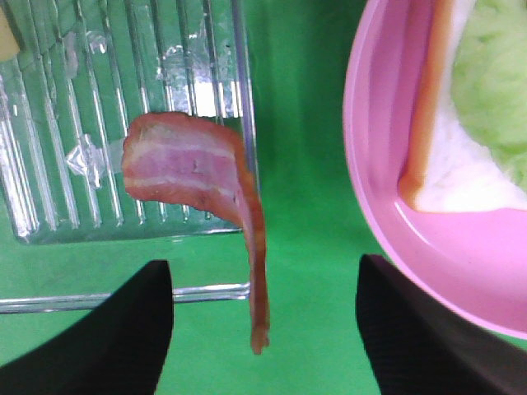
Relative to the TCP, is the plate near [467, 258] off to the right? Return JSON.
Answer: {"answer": true}
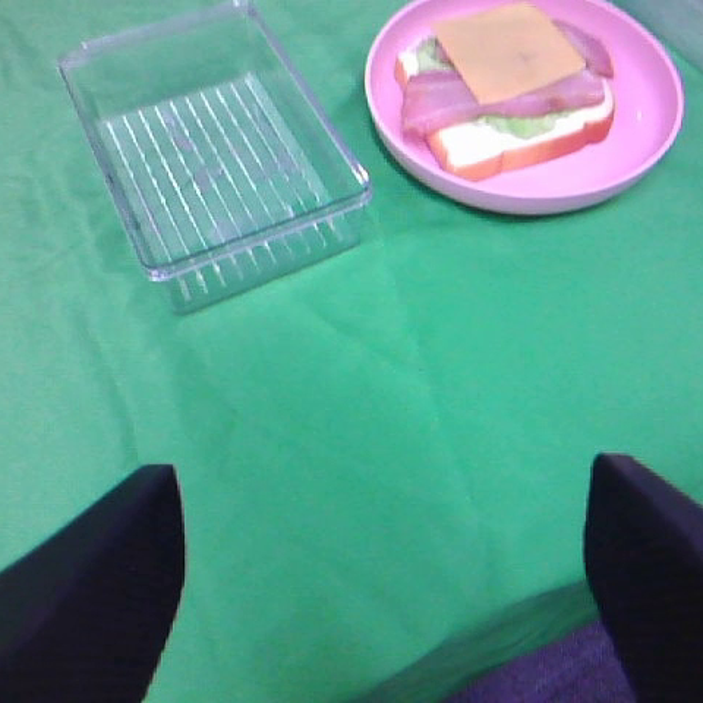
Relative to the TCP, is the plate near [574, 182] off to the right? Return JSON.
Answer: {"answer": true}
